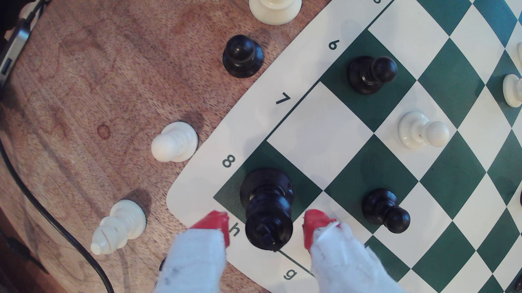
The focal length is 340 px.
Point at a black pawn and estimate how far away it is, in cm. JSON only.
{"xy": [383, 212], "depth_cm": 14.5}
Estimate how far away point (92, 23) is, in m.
0.139
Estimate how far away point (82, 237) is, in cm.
15.5
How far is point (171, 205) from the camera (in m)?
0.152
